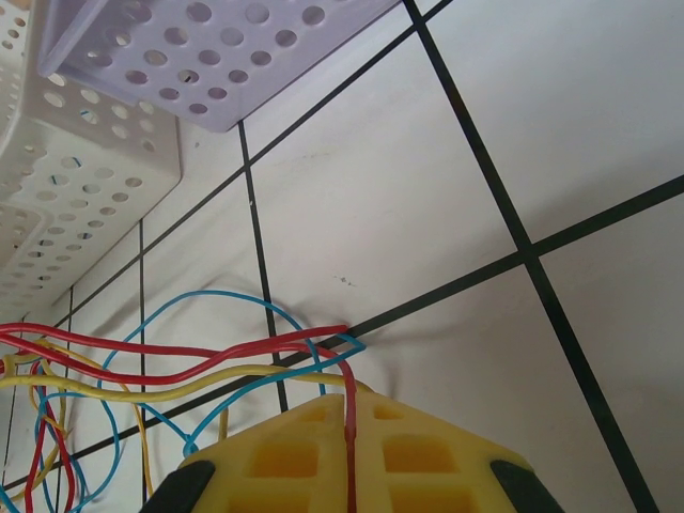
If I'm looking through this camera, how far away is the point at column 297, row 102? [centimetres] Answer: 19.3
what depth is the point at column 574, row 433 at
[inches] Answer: 3.9
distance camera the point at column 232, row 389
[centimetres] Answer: 17.7
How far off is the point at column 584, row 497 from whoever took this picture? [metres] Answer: 0.095
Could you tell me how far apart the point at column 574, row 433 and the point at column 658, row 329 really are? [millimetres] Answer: 30
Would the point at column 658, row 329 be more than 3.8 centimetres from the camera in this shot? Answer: yes
